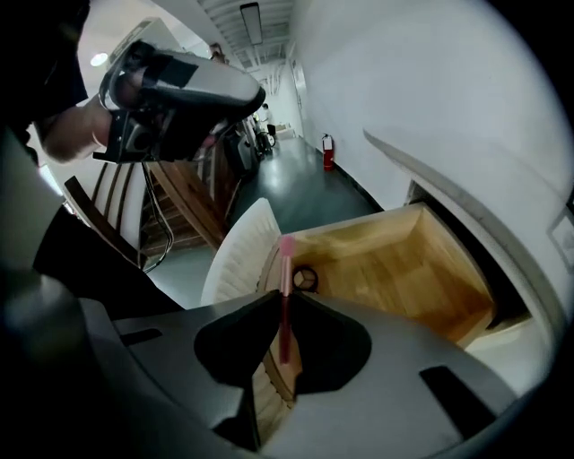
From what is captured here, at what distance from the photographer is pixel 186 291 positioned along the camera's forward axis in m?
0.897

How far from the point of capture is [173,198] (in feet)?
2.092

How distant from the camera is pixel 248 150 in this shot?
1911 mm

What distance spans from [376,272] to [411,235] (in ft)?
0.433

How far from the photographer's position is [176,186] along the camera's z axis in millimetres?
592

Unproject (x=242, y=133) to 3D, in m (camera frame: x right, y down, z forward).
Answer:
(-0.661, -1.423, 1.744)

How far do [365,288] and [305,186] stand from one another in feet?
4.820

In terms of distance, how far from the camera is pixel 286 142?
343.4 cm

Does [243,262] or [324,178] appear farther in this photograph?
[324,178]

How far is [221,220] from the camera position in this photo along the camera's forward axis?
924 millimetres

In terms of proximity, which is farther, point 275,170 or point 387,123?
point 275,170

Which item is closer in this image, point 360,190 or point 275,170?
point 360,190

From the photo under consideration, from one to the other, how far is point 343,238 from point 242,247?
0.560 feet

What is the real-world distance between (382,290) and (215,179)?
1423 millimetres

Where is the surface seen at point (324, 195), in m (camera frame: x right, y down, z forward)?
(0.400, -0.325, 1.364)

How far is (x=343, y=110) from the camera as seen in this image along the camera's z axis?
1.021 m

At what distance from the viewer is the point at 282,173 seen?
196.2 centimetres
